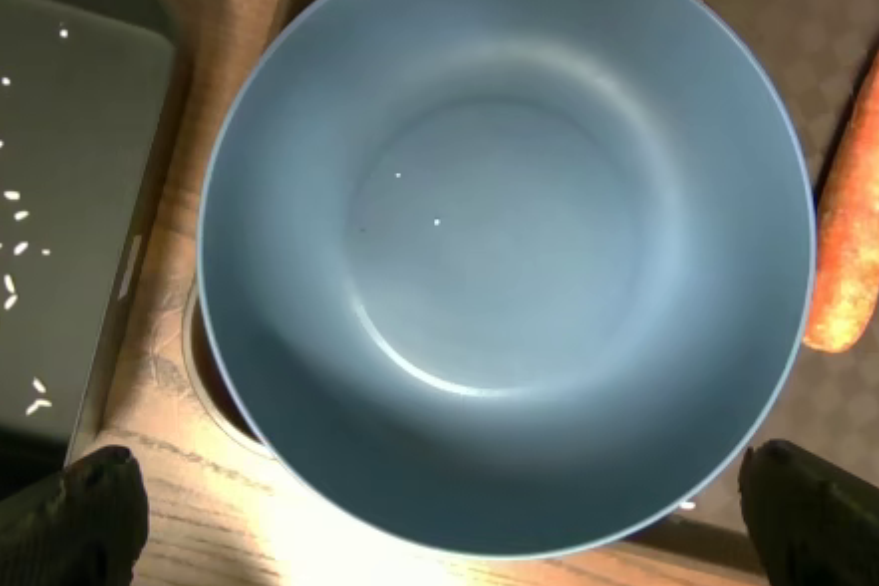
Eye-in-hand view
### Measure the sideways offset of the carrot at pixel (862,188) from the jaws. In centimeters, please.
right: 16.1

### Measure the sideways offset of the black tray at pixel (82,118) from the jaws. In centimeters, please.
left: 13.1

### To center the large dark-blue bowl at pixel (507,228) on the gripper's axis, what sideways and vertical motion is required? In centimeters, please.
right: 2.7, down: 3.1

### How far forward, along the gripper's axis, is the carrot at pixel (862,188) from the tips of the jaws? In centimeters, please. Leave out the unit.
16.0

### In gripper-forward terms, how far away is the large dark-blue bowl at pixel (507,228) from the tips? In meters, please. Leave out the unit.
0.160

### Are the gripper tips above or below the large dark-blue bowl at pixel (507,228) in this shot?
Below

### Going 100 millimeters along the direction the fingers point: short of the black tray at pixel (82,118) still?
Yep

